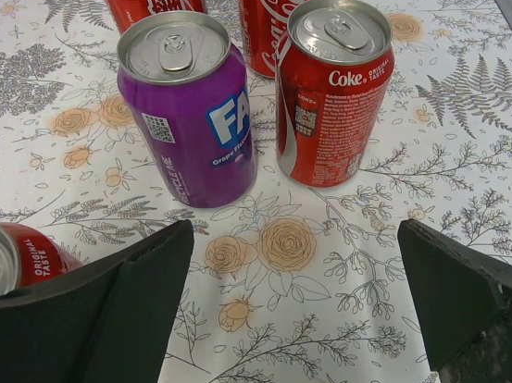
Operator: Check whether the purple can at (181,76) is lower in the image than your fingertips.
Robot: no
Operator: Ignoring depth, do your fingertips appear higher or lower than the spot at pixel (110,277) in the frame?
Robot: higher
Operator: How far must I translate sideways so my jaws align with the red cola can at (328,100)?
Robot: right 1.6 cm
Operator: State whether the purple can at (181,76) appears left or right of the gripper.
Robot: left
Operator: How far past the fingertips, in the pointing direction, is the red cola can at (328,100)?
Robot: 7.0 cm
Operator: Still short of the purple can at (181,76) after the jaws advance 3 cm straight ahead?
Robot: yes
